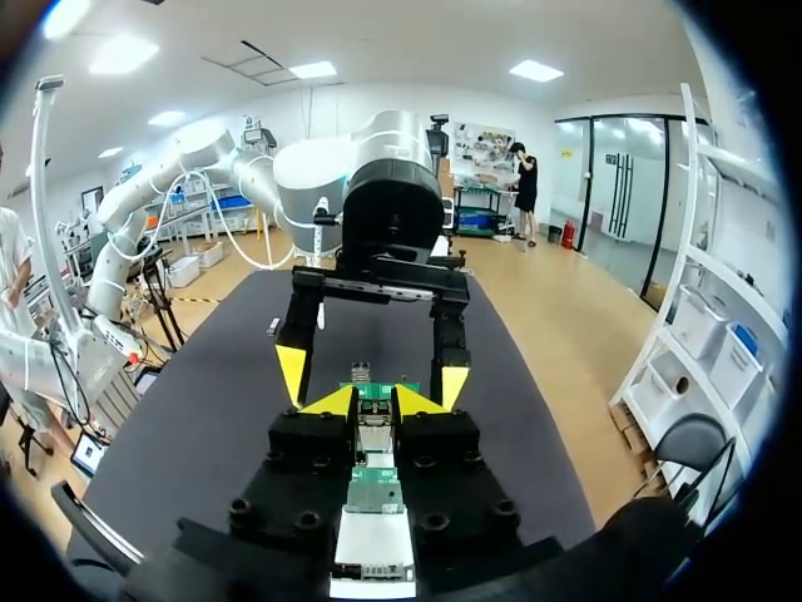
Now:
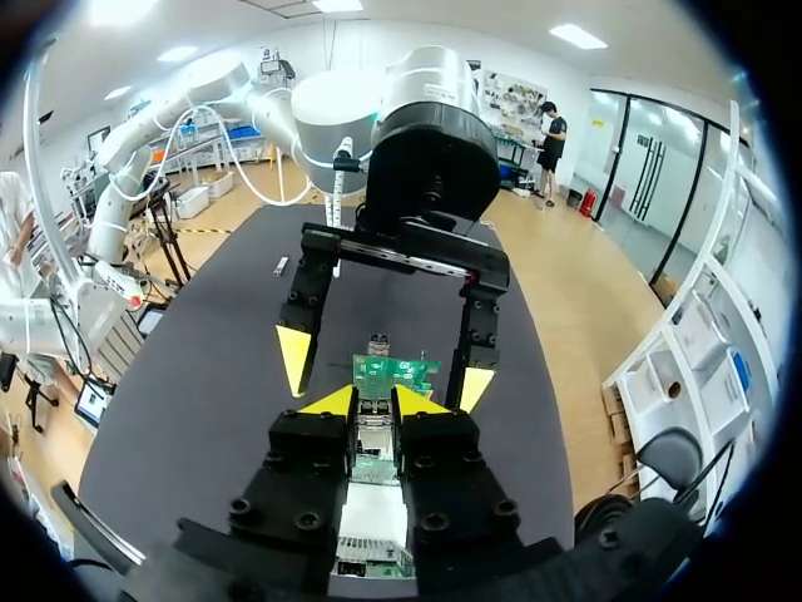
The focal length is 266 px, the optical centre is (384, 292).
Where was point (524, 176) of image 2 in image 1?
[503, 222]
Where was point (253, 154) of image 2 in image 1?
[241, 225]
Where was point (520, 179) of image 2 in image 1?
[500, 226]
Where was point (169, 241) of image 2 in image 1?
[163, 307]
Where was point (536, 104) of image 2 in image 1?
[506, 148]
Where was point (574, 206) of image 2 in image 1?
[555, 241]
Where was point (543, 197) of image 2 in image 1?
[524, 239]
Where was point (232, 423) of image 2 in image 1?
[231, 466]
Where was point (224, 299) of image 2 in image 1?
[220, 356]
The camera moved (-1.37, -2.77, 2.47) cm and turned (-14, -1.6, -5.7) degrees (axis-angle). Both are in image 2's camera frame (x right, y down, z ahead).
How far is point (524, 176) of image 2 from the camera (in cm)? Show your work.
In image 1: (503, 222)
Lens distortion: too large to triangulate
Estimated depth ≈ 330.6 cm
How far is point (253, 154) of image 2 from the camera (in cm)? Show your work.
In image 1: (241, 225)
Lens distortion: too large to triangulate
Estimated depth ≈ 365.0 cm
